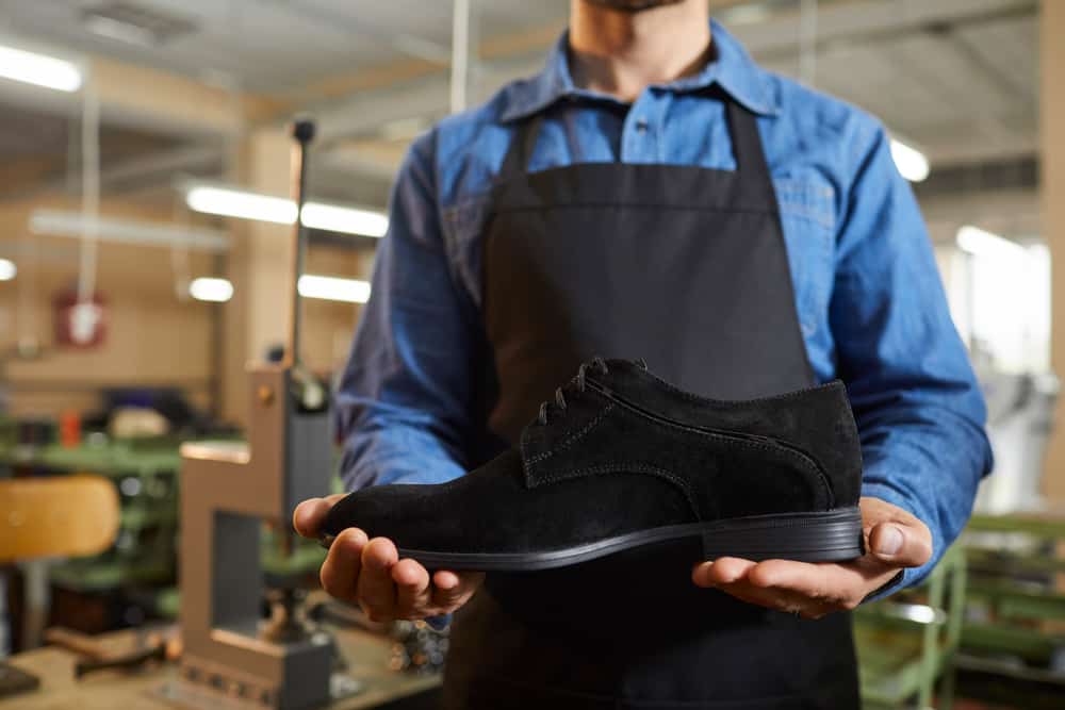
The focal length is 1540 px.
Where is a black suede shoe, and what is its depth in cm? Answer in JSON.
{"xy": [638, 482], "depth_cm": 98.9}
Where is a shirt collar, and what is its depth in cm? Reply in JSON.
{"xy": [715, 71], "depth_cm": 115.0}
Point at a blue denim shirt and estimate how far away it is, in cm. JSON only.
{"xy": [821, 236], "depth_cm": 111.9}
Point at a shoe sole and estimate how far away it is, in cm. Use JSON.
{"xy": [715, 541], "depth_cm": 97.9}
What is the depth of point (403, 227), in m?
1.207
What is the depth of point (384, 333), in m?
1.177
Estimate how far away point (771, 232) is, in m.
1.109
